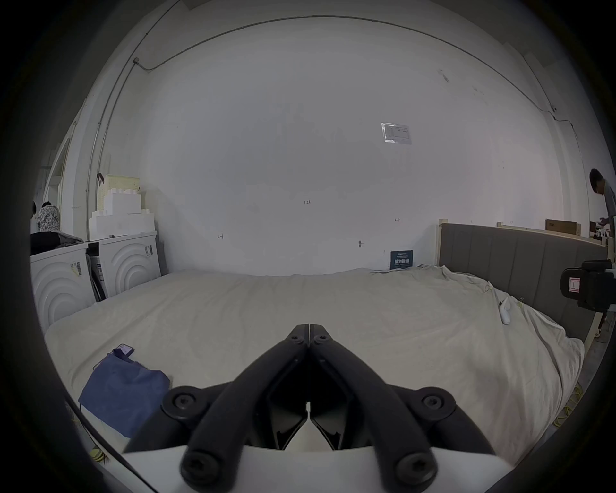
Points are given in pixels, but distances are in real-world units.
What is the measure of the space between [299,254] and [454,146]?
152.0 centimetres

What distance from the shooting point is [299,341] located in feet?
0.294

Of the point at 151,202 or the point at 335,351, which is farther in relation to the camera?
the point at 151,202

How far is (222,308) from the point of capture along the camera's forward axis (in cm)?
65.1

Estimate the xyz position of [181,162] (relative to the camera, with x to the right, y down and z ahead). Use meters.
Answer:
(-1.049, -0.698, 1.152)

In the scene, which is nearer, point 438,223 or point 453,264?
point 453,264

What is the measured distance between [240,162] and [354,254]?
1.014m

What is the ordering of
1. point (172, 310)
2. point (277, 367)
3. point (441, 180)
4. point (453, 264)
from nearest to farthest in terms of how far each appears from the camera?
point (277, 367) → point (172, 310) → point (453, 264) → point (441, 180)

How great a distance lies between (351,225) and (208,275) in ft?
3.350

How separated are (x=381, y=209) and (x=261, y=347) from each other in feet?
3.505

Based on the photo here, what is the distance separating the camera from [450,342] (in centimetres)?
35.9

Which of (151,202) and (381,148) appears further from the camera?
(151,202)

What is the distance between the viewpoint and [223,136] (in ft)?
3.632

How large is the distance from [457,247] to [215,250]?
1627 millimetres

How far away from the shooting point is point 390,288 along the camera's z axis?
79.7 centimetres

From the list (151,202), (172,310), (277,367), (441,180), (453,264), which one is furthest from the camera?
(151,202)

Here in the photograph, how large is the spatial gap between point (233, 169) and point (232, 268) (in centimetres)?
71.5

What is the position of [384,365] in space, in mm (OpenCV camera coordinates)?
(181, 281, 350)

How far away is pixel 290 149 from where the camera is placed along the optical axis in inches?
43.61

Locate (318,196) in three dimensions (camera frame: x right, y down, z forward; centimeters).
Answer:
(6.2, -33.1, 114.8)

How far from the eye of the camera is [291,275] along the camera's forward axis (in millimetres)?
1137

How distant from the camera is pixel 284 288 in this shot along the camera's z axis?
0.897 m

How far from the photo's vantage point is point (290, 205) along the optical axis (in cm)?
116.7
